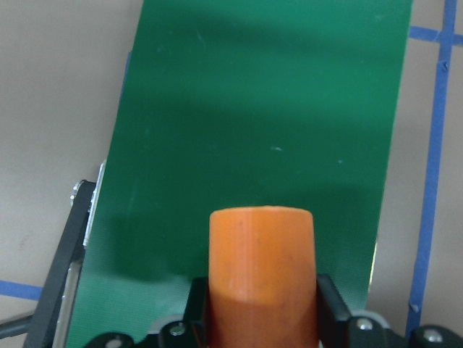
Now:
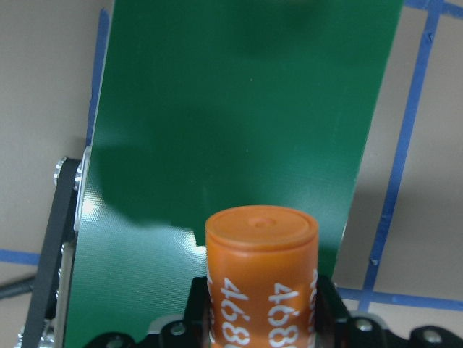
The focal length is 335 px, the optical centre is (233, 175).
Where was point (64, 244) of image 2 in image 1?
[71, 264]
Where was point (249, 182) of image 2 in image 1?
[266, 193]
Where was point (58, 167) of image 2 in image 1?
[76, 188]
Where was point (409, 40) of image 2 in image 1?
[424, 70]
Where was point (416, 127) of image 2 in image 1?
[443, 155]
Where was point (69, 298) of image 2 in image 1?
[69, 323]
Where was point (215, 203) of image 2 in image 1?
hidden
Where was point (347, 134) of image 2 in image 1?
[367, 143]
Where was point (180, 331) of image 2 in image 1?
on the gripper
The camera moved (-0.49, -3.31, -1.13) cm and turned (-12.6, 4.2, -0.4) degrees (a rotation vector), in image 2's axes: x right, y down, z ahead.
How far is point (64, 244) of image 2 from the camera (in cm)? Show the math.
Same point in image 1: (71, 264)
Lens distortion: small
Corrected for the turn = (71, 264) rotated by (12.6, -4.2, 0.4) degrees = (45, 189)
Disparity in y = 189 - 244 = -55 px
Pixels from centre = 189 - 175 = 14 px
Depth = (focal length · move down - pixels from centre · move ahead) / disparity = (335 · (-3.31) - 14 · (-1.13)) / (-55) = (-1108.85 - (-15.82)) / (-55) = -1093.03 / (-55) = 19.9 cm
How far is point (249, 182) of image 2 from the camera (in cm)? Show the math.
Same point in image 1: (266, 193)
Lens distortion: small
Corrected for the turn = (266, 193) rotated by (12.6, -4.2, 0.4) degrees = (242, 119)
Disparity in y = 119 - 182 = -63 px
Pixels from centre = 119 - 175 = -56 px
Depth = (focal length · move down - pixels from centre · move ahead) / disparity = (335 · (-3.31) - (-56) · (-1.13)) / (-63) = (-1108.85 - 63.28) / (-63) = -1172.13 / (-63) = 18.6 cm
